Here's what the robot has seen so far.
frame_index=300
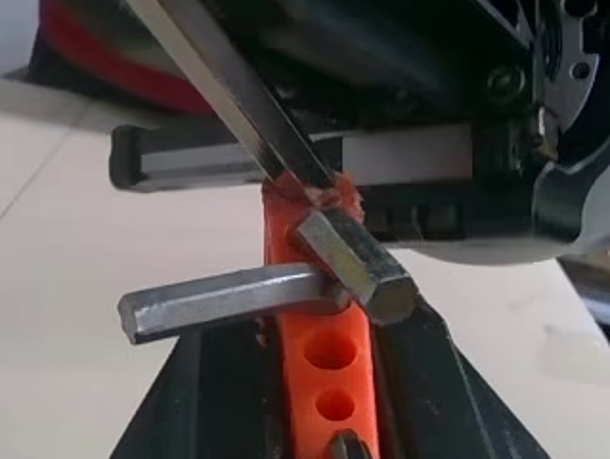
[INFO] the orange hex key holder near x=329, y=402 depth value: 7.0cm.
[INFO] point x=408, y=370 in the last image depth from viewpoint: 7.2cm.
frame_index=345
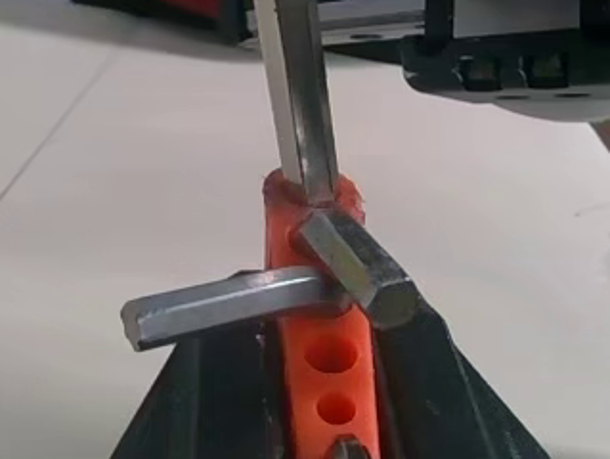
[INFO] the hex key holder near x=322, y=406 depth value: 7.0cm.
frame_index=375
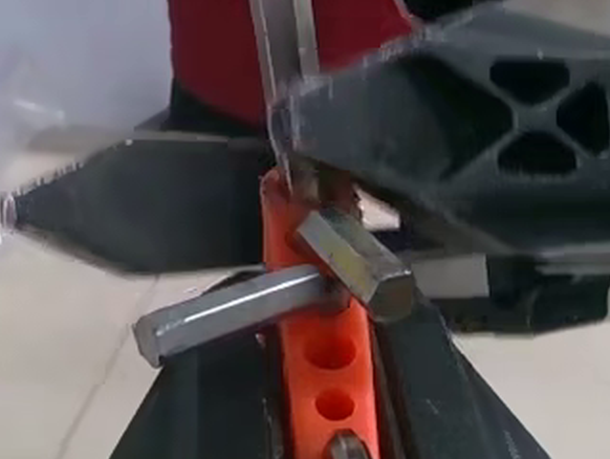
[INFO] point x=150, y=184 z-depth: 10.7cm.
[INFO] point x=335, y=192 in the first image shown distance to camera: 7.6cm.
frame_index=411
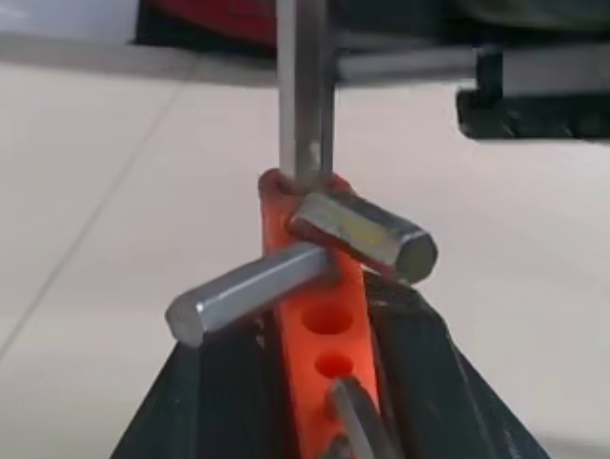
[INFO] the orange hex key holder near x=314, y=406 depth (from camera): 6.9cm.
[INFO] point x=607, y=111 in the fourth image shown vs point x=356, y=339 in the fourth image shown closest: Point x=356, y=339 in the fourth image shown.
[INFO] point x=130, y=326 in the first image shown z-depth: 6.7cm.
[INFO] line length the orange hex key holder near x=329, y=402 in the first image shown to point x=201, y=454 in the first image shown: 1.3cm.
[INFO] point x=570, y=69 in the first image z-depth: 11.5cm.
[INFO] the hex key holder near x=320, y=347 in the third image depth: 7.5cm.
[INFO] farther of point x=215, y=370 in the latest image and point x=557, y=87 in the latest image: Point x=557, y=87 in the latest image.
